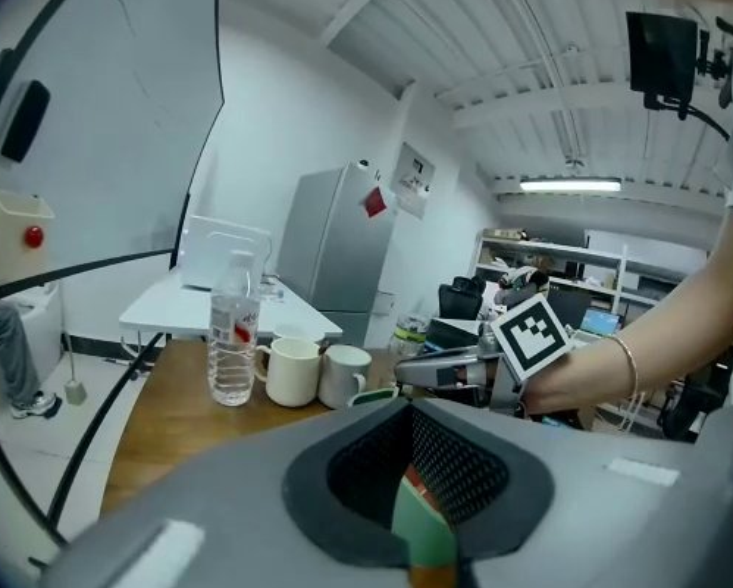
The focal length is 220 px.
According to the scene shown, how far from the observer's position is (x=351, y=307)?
1380 mm

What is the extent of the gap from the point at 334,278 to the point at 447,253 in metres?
1.833

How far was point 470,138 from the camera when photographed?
2405 mm

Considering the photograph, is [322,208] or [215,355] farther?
[322,208]

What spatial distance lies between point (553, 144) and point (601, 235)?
6.857ft

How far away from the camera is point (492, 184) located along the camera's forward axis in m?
3.129

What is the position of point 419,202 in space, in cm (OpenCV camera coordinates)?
(51.1, -92.7, 207.7)

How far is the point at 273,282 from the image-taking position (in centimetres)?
123.3

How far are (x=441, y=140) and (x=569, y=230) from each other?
2.753 metres

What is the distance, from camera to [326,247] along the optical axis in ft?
3.880

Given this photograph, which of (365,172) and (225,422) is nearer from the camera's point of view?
(225,422)

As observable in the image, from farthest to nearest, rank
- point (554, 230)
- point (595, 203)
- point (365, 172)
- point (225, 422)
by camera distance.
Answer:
point (554, 230), point (595, 203), point (365, 172), point (225, 422)

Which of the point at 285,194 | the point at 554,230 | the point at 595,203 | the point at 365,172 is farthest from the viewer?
the point at 554,230

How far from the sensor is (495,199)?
3.268 m

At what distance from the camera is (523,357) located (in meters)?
0.173

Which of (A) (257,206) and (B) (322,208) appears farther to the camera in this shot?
(A) (257,206)

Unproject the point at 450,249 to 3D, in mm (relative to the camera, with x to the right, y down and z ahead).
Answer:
(1040, -571, 2613)

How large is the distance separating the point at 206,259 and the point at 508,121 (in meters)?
3.082

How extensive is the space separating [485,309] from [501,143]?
2.262 metres

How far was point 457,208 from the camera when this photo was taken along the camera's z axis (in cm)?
256.8

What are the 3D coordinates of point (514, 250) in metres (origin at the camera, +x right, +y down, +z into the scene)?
(2.230, -0.675, 2.865)

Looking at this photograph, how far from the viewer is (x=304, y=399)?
34.6 centimetres

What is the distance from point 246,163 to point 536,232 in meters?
4.468
